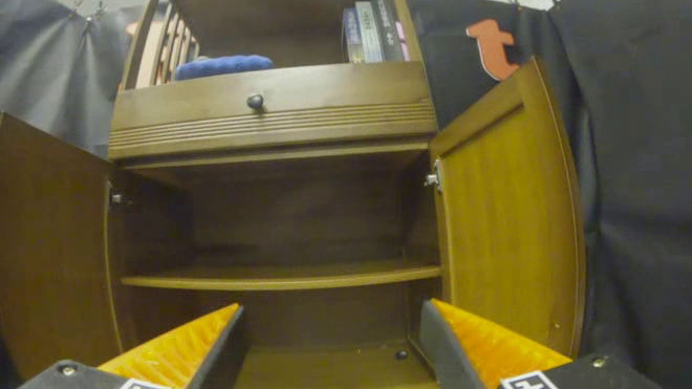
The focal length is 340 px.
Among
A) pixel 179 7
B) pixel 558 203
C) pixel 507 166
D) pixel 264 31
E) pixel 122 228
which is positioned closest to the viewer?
pixel 558 203

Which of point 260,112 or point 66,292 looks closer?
point 66,292

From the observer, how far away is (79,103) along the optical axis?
2.526ft

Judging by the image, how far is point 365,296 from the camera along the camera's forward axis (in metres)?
0.845

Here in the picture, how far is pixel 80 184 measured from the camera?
380 mm

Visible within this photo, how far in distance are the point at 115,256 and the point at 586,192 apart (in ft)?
4.064

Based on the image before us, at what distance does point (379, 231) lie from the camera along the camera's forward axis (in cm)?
86.1

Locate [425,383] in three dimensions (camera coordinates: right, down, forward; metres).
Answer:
(0.165, 0.439, 0.574)

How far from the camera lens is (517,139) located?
283 mm

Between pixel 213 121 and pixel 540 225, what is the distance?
46.3 centimetres

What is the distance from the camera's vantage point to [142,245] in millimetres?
547

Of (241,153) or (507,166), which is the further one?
(241,153)

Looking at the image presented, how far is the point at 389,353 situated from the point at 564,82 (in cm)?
113.2

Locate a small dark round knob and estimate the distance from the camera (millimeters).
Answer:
(255, 101), 475 millimeters

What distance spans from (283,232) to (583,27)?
132.7 cm

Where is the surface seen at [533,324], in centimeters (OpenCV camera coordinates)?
(17.5, 14.0, 25.8)

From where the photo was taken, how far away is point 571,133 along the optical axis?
36.06 inches

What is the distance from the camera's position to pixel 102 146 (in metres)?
0.797
